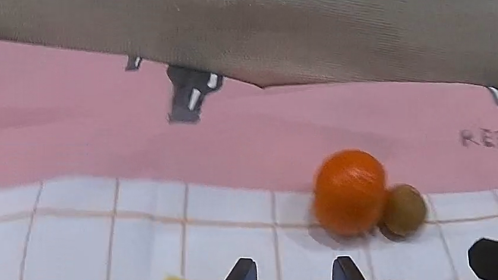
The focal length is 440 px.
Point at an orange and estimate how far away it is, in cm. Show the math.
Pixel: (351, 177)
Endpoints: (350, 150), (350, 235)
Apparent size = 235 - 150 = 85 px
True size ≈ 4.5 cm
Depth = focal length * true size / apparent size = 440 * 4.5 / 85 = 23.3 cm
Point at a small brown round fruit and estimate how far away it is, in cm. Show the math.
Pixel: (404, 215)
Endpoints: (399, 237), (411, 186)
Apparent size = sqrt((411 - 399)^2 + (237 - 186)^2) = 52 px
True size ≈ 2.9 cm
Depth = focal length * true size / apparent size = 440 * 2.9 / 52 = 24.5 cm
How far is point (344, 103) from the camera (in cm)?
30.5
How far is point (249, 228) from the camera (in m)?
0.236
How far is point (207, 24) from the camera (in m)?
0.318
